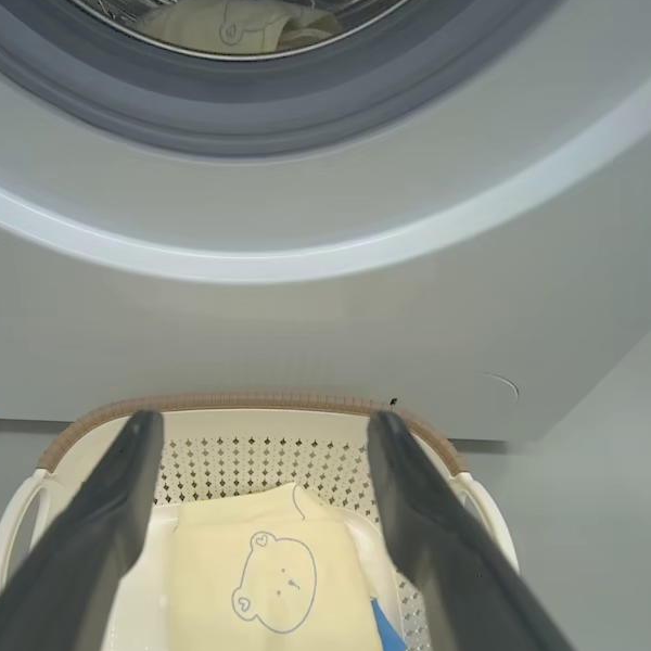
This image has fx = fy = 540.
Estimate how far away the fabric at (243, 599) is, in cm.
42.2
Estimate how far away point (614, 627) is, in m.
0.422
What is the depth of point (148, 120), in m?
0.265
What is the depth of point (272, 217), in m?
0.307
